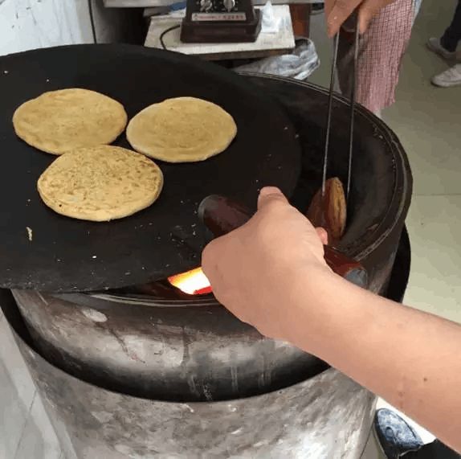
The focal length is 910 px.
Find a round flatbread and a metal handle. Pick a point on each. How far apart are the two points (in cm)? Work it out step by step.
Round flatbread: at (99, 184), depth: about 83.1 cm
Metal handle: at (238, 215), depth: about 70.5 cm
Offset in the image plane: about 12.9 cm
Depth offset = 83.1 - 70.5 = 12.6 cm
Straight-line distance = sqrt(offset in the image plane^2 + depth offset^2) = sqrt(12.9^2 + 12.6^2) = 18.0 cm
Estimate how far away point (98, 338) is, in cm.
80.9
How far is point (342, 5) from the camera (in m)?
0.791
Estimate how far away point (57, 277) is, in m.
0.734
